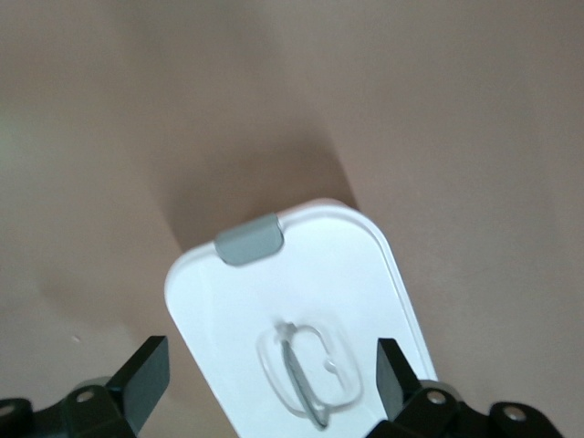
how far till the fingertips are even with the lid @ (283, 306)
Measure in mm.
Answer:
184
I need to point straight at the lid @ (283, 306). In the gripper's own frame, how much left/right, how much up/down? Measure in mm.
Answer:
left by 1 / down by 36
